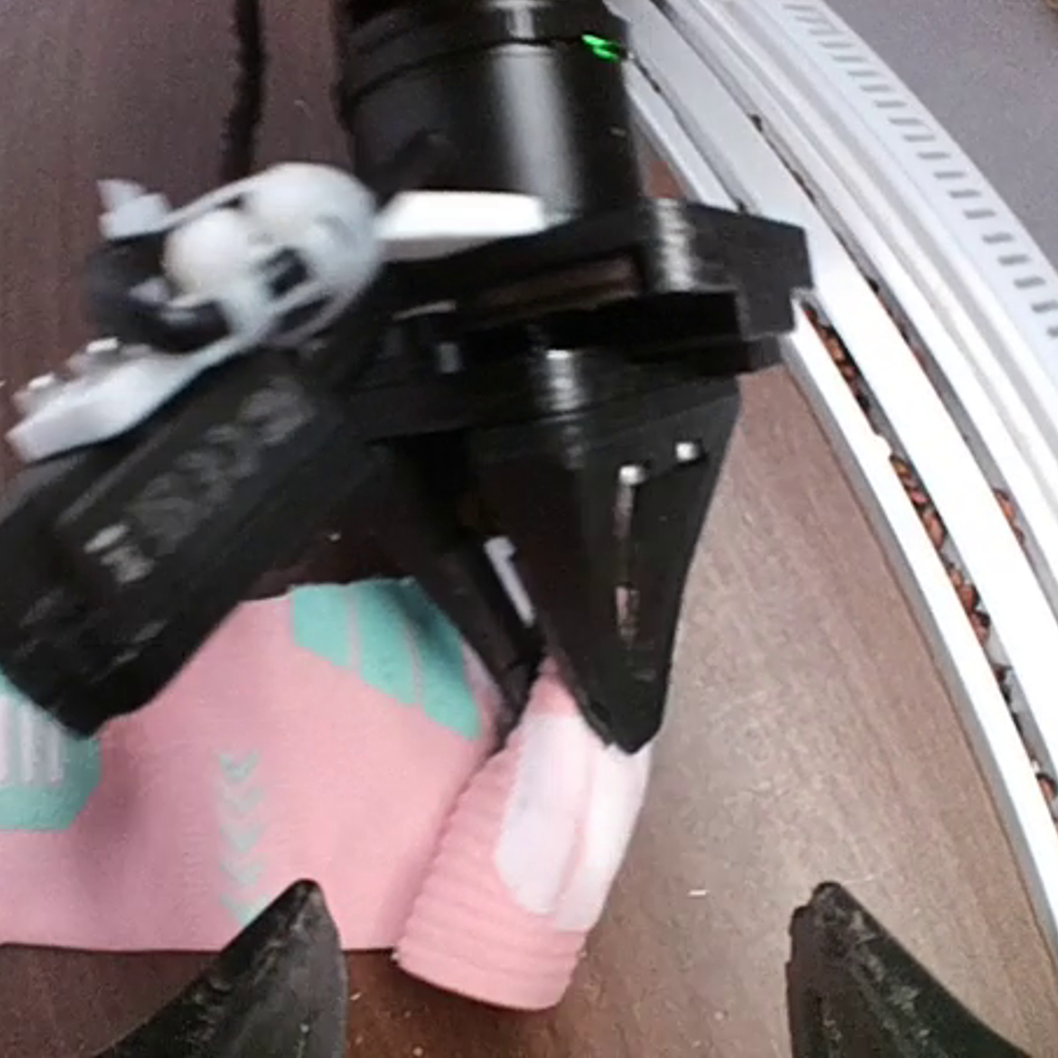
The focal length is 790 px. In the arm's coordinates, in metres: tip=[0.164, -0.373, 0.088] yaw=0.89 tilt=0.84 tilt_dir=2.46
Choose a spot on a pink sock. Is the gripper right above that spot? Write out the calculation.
Pink sock: at (311, 753)
Spot straight below the gripper: (562, 899)
Gap right in the image ~ -0.060 m
Gap up in the image ~ 0.031 m
Image right, in the arm's axes = (cos(yaw), sin(yaw)) = (cos(0.89), sin(0.89)) = (0.629, 0.777)
Image up, in the arm's axes = (-sin(yaw), cos(yaw)) = (-0.777, 0.629)
Move = gap right * image right + gap up * image up = -0.060 * (0.629, 0.777) + 0.031 * (-0.777, 0.629) = (-0.062, -0.027) m
New position = tip + move = (0.164, -0.373) + (-0.062, -0.027) = (0.102, -0.400) m
Distance to move = sqrt((-0.062)**2 + (-0.027)**2) = 0.068 m
Lined up (within 0.02 m)? 0.068 >= 0.02, so no
